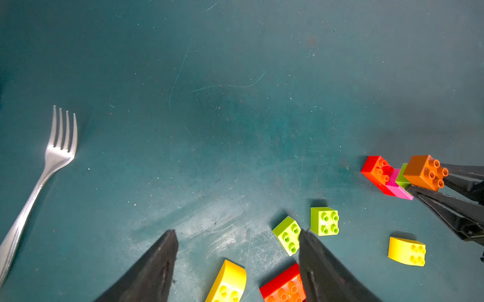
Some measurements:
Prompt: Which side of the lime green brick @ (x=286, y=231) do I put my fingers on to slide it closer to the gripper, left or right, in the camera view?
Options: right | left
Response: right

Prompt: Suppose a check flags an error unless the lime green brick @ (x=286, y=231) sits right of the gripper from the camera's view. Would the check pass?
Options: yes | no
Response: yes

